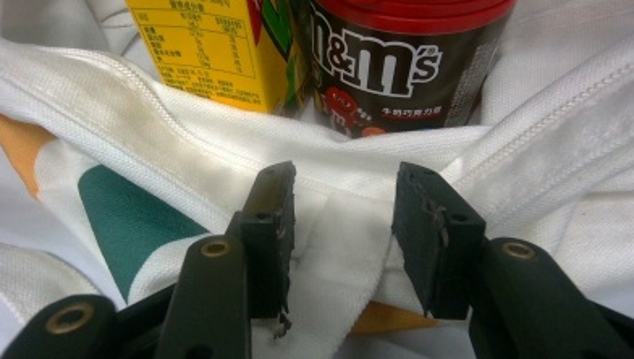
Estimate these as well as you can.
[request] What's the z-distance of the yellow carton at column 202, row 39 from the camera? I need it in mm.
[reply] 105
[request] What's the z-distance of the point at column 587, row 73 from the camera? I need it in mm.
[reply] 92
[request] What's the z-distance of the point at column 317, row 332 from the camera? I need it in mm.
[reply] 81
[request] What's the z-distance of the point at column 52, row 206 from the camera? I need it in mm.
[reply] 128
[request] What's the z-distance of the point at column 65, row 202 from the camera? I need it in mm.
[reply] 126
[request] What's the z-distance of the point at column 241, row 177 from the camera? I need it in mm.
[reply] 114
